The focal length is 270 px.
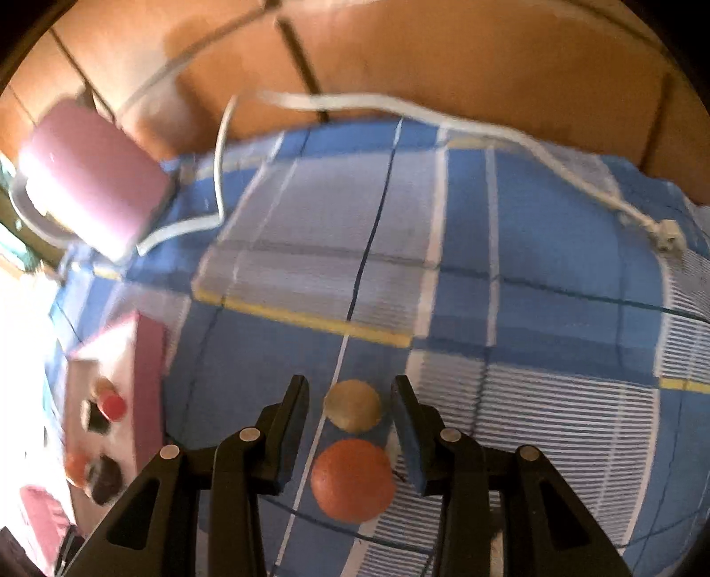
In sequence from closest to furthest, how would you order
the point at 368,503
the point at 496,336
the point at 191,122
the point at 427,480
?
the point at 427,480 → the point at 368,503 → the point at 496,336 → the point at 191,122

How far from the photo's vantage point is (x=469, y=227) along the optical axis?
0.495 feet

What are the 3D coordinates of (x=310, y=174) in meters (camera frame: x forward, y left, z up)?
(0.208, 0.033, 0.112)

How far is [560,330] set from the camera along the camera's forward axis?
0.11 meters

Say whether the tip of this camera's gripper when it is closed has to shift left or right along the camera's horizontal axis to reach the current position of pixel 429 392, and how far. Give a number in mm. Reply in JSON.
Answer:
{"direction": "right", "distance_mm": 37}

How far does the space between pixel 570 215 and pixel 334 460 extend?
0.634ft

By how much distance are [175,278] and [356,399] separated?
18.7cm

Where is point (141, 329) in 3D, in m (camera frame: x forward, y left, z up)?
(0.152, 0.148, -0.015)

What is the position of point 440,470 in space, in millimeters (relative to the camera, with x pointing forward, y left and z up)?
(65, -26, -46)

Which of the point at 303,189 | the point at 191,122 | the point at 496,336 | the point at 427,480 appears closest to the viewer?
the point at 427,480

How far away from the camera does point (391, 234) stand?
163 millimetres

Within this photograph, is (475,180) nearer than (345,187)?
Yes

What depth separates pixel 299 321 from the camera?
0.509ft

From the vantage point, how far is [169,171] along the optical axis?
0.994ft

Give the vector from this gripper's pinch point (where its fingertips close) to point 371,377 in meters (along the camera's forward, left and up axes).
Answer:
(0.004, -0.010, 0.002)

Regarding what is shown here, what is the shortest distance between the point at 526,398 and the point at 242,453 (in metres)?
0.12

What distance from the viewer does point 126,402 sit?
0.521ft

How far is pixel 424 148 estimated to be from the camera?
17.9cm

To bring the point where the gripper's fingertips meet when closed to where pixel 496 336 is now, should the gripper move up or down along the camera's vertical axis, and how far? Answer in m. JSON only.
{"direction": "up", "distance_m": 0.022}

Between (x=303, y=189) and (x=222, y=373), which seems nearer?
(x=222, y=373)

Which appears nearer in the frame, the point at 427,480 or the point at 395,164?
the point at 427,480

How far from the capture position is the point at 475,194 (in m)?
0.15

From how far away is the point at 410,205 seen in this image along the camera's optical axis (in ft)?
0.55

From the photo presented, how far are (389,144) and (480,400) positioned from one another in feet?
0.65

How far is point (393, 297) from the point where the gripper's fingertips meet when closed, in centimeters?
5.1

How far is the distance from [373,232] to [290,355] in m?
0.09

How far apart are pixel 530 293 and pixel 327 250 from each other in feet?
0.41
